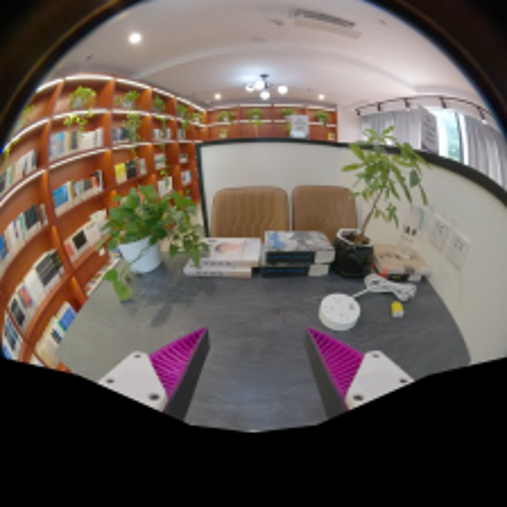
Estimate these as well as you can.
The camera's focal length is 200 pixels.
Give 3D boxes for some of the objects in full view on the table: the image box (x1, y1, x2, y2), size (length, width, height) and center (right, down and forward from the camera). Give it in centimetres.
white round power strip: [319, 294, 360, 330], [10.3, 8.4, 3.0], [20.1, 14.4, 42.0] cm

